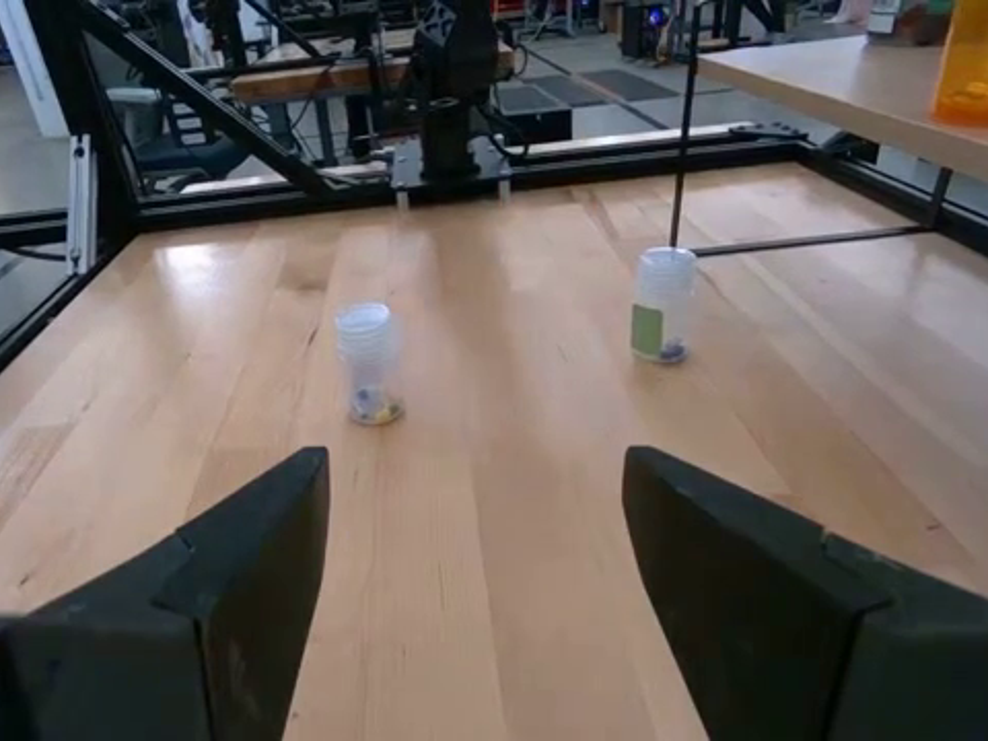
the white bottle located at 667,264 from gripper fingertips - 30.3 cm
